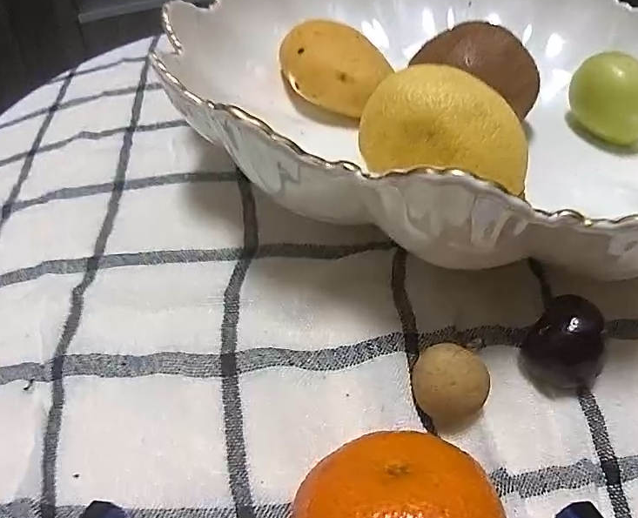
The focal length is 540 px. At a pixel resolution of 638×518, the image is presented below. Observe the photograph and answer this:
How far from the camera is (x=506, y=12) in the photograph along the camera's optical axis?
315mm

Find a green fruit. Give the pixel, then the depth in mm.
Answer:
(614,97), 223 mm

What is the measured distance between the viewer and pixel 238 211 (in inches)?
8.69

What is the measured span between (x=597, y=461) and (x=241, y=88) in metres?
0.217

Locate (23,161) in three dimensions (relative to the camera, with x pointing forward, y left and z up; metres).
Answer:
(0.269, 0.166, 0.062)

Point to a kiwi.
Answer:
(479, 66)

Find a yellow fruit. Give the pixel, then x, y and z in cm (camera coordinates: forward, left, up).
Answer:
[335, 66], at (23.9, -0.7, 9.0)

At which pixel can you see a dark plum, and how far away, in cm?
[563, 340], 14.7 cm

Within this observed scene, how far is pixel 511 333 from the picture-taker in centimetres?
17.2

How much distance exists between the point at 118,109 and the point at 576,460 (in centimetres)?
29.6

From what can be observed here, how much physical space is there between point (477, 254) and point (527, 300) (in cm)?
5.0

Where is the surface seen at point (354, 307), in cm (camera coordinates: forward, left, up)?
(18.2, -1.2, -1.7)

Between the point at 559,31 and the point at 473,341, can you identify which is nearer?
the point at 473,341

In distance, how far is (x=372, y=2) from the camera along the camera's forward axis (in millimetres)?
313

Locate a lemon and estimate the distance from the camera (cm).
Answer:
[441, 130], 16.7 cm

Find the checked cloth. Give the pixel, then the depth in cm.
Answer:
(139,375), 16.4 cm

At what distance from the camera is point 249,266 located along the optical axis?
0.648ft

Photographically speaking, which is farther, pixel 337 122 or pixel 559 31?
pixel 559 31

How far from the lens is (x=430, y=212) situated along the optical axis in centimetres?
13.3

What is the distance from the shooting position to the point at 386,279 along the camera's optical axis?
0.191 m

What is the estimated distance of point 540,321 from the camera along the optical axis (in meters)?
0.156

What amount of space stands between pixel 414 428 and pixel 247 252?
0.093 metres

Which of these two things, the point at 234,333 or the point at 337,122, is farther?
the point at 337,122
